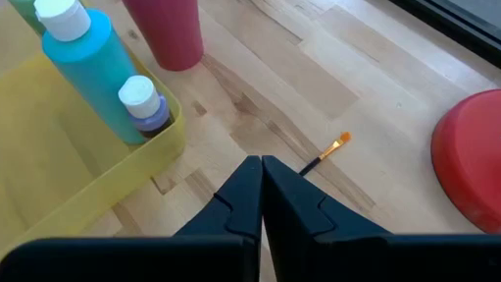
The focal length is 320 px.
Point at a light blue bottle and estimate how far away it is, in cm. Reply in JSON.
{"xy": [82, 46], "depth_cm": 21.0}
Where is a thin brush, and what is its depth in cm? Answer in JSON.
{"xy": [346, 136], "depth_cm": 31.6}
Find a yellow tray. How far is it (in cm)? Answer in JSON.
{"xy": [38, 167], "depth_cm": 32.4}
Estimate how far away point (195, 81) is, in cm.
36.2
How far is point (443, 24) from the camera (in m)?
0.36
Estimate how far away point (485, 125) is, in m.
0.28
